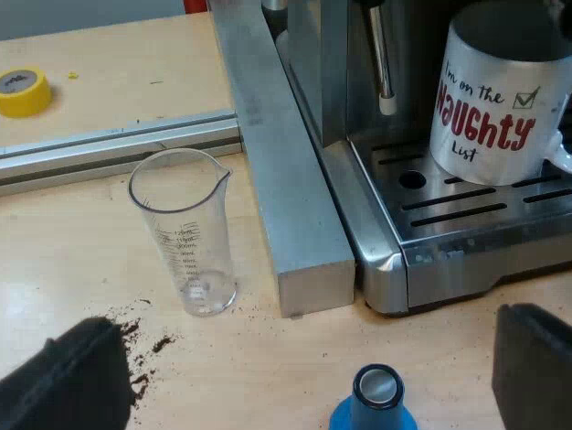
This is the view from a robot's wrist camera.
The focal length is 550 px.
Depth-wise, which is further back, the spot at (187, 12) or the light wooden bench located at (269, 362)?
spot at (187, 12)
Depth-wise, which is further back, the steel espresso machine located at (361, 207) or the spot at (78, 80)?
spot at (78, 80)
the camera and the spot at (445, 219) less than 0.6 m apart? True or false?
true
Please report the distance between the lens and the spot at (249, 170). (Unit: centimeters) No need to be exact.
43
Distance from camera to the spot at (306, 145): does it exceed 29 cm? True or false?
true
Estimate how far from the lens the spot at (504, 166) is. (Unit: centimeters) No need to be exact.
37
